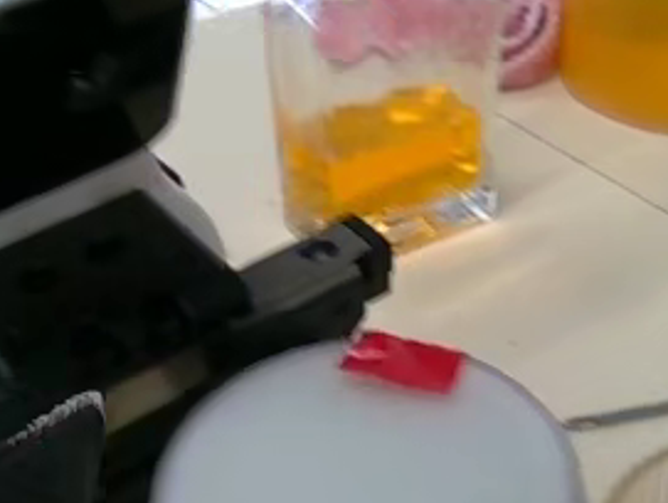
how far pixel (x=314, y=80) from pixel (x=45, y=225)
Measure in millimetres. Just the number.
295
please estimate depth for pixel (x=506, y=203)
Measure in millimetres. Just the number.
495
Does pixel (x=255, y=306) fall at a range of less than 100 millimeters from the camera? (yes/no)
No.
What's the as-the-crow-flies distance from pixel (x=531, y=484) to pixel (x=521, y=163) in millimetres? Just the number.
453
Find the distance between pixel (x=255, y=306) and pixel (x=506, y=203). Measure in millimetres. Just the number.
371
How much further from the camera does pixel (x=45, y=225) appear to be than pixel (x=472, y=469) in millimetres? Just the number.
46
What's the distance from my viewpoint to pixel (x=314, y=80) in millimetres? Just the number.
419
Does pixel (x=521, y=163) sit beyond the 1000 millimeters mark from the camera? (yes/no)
No.
